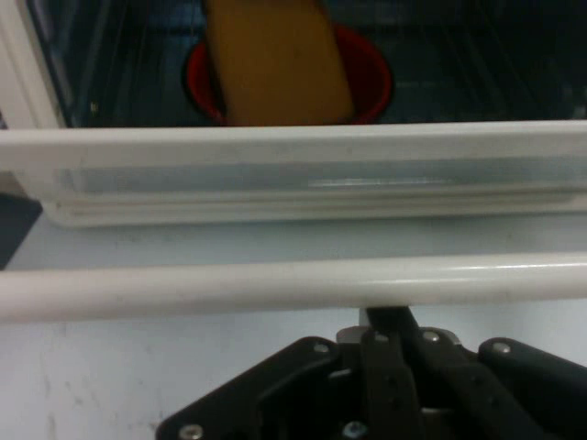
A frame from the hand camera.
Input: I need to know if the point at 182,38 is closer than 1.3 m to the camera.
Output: yes
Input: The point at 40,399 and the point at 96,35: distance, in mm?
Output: approximately 283 mm
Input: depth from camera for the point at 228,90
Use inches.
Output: approximately 16.6 in
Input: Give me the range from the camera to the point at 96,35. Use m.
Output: approximately 0.456 m
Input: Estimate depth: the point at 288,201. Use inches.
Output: approximately 16.3 in
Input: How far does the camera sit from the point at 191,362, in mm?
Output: approximately 382 mm
